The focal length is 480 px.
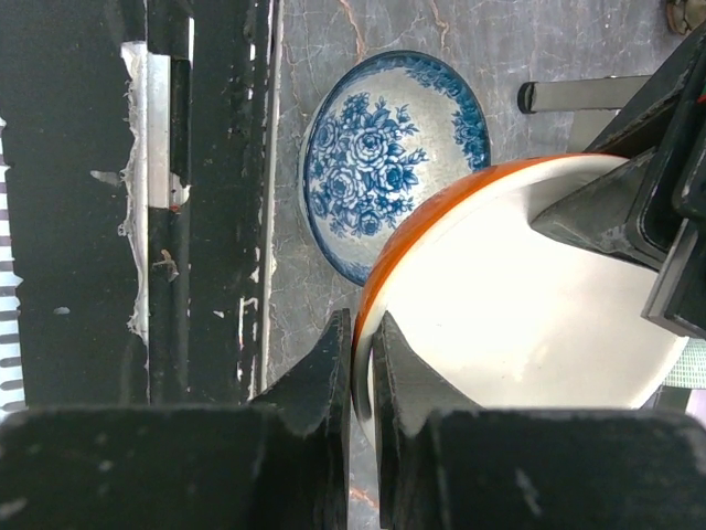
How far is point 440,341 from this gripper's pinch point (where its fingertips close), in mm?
45

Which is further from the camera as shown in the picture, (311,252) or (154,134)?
(311,252)

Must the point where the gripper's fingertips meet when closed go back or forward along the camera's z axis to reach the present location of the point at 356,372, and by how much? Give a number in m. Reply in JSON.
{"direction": "back", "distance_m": 0.055}

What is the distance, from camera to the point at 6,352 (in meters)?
0.211

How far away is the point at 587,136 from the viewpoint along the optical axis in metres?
0.312

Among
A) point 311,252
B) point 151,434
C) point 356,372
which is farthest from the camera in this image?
point 311,252

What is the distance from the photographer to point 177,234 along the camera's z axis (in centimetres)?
23.9

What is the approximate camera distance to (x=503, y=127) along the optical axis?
0.349 meters

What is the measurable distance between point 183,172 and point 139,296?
0.208ft

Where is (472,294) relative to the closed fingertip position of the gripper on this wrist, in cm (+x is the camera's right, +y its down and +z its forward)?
(4.1, -0.6, 2.9)

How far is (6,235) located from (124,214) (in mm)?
45

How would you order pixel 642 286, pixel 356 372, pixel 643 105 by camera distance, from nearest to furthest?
pixel 356 372 < pixel 643 105 < pixel 642 286

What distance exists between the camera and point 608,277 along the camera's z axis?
16.5 centimetres

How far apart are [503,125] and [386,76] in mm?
145

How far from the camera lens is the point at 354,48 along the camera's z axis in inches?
10.57

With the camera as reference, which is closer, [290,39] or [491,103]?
[290,39]

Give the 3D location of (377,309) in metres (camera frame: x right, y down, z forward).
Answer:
(0.007, 0.011, 0.123)

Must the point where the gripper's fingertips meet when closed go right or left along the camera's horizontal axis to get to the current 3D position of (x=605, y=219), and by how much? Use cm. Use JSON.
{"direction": "right", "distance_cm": 6.0}

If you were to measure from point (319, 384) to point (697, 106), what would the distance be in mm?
90

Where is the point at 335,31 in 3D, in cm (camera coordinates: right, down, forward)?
(-0.9, -12.7, 26.0)

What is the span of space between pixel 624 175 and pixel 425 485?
10.7 centimetres

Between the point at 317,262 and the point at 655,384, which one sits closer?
the point at 655,384

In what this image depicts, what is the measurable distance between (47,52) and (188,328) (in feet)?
0.451

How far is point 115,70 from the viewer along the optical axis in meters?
0.206

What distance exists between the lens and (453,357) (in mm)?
184

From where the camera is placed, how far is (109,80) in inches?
8.08

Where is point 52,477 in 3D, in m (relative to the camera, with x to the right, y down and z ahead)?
(-0.020, 0.014, 0.032)
